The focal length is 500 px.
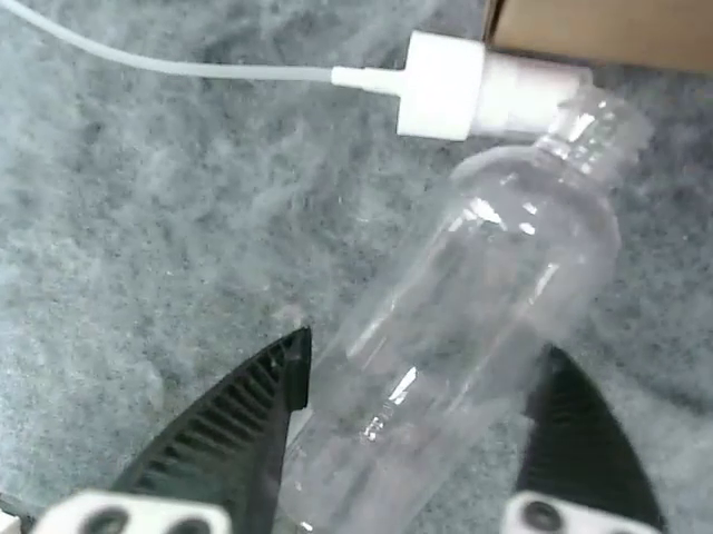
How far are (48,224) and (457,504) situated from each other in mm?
146

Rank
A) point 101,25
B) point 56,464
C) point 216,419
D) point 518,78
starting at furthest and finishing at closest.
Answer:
1. point 56,464
2. point 101,25
3. point 518,78
4. point 216,419

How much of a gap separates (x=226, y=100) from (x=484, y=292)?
8.5 centimetres

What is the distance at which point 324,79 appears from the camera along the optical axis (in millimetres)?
129

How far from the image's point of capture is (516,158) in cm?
12.3

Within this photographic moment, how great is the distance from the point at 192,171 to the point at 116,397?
0.246ft

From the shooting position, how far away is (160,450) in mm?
86

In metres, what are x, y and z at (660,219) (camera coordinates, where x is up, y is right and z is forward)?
(0.012, 0.070, 0.122)

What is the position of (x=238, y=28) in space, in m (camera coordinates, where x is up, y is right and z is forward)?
(0.062, -0.033, 0.131)

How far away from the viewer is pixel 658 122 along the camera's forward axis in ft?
0.386

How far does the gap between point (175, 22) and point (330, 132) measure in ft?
0.169

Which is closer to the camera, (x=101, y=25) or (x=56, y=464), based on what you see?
(x=101, y=25)

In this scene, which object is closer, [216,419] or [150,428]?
[216,419]

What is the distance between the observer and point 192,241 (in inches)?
5.65

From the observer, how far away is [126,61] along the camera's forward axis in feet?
0.456

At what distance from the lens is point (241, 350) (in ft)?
0.478

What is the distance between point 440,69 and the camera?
0.372ft

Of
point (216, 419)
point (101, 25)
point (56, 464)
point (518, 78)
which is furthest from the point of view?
point (56, 464)

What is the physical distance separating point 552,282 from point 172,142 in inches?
4.24

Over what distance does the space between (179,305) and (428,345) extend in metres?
0.074

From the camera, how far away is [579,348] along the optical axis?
0.130m

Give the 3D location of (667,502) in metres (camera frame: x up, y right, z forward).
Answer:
(-0.062, 0.079, 0.132)

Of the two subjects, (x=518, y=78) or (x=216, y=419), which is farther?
(x=518, y=78)
